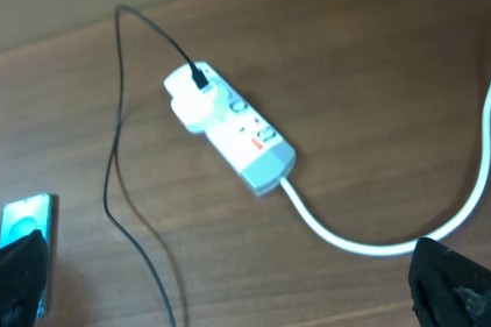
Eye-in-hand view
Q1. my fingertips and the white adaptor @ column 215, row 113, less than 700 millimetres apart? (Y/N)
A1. Y

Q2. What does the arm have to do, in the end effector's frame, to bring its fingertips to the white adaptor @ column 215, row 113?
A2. 18 millimetres to the left, 114 millimetres down, 342 millimetres forward

